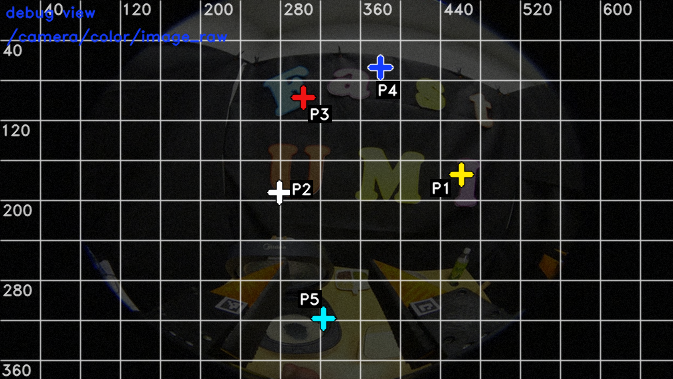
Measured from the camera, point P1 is 0.717 metres away.
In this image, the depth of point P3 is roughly 0.785 metres.
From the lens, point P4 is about 0.732 metres away.
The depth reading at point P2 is 0.852 metres.
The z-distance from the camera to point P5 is 0.318 metres.
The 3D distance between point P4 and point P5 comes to 1.284 metres.
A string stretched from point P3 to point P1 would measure 0.949 metres.
